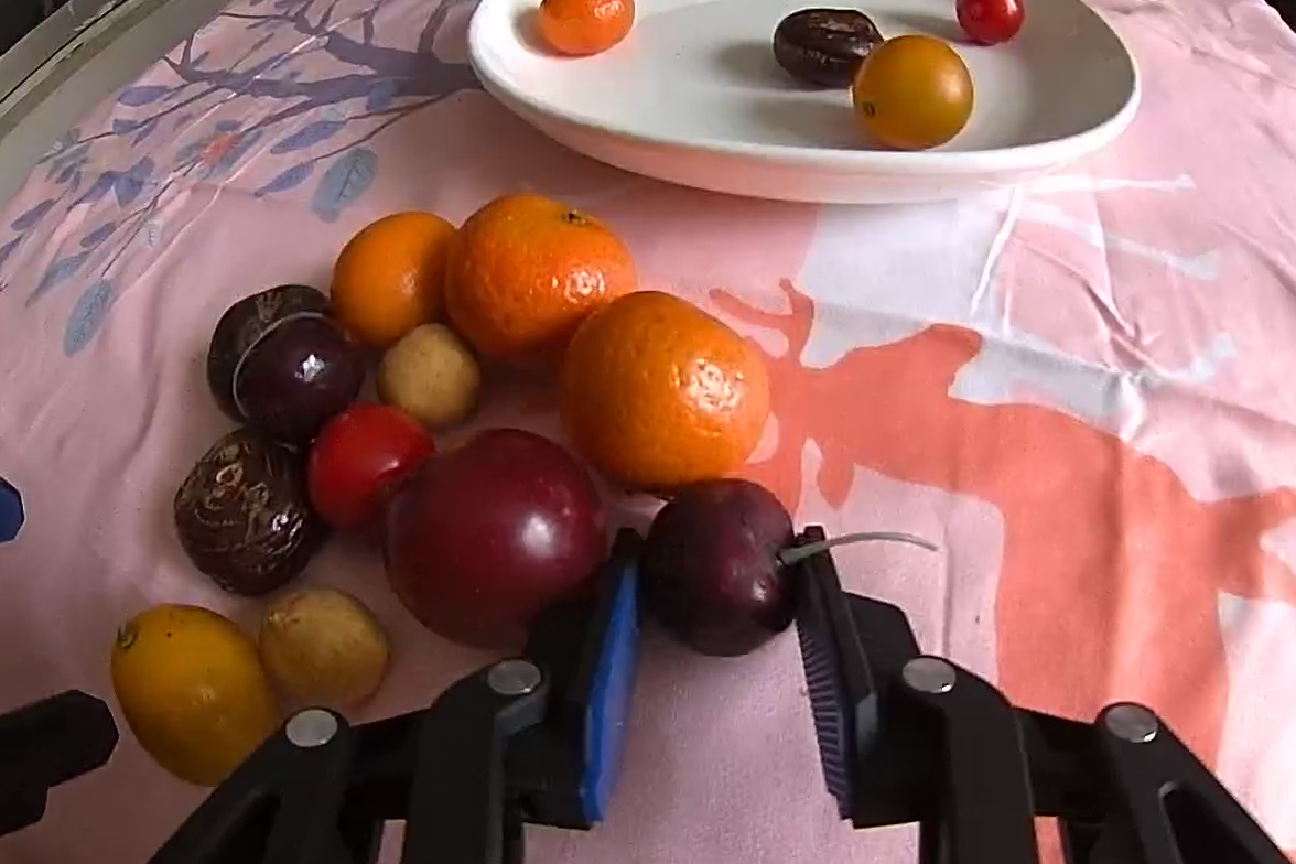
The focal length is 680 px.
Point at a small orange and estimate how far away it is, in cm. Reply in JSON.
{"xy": [660, 387], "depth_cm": 11.5}
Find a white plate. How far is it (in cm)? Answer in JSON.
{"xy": [697, 103], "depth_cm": 22.1}
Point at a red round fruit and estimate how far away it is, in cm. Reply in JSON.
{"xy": [366, 446], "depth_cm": 12.0}
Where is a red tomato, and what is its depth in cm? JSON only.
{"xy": [991, 13], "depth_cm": 23.7}
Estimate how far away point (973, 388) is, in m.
0.15
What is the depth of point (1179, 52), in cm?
26.8
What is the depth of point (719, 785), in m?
0.10
